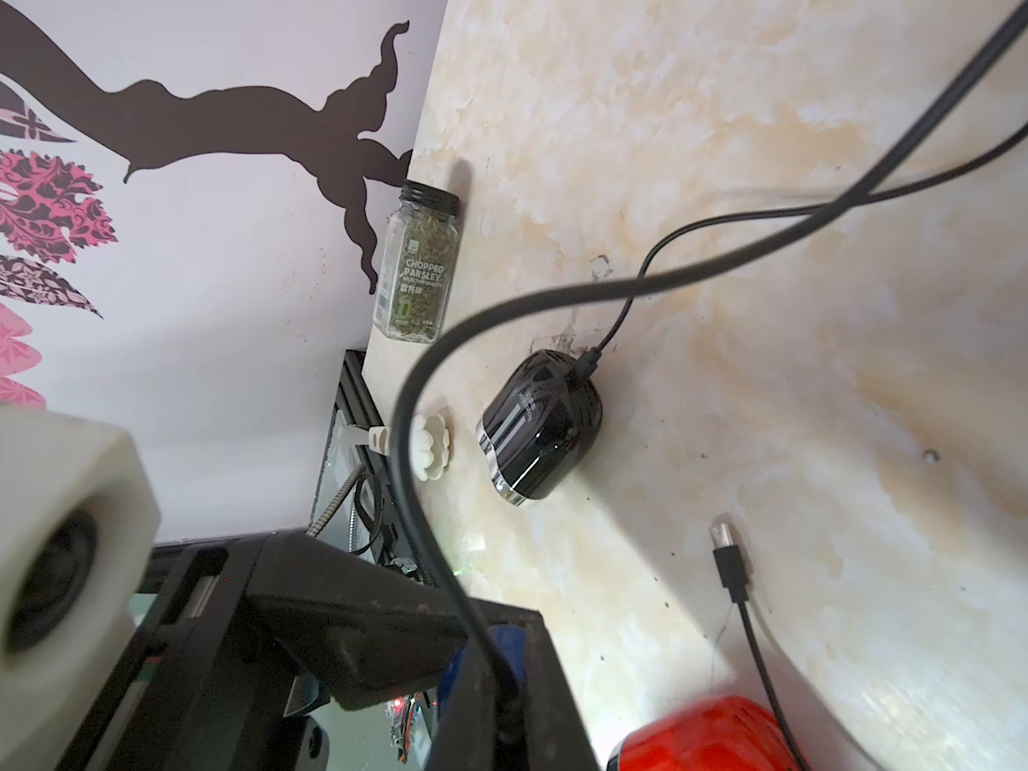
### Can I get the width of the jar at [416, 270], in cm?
Probably around 5.3 centimeters.

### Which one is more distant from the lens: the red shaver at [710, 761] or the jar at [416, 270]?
My answer is the jar.

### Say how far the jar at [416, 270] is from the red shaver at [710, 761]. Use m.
Around 0.301 meters.

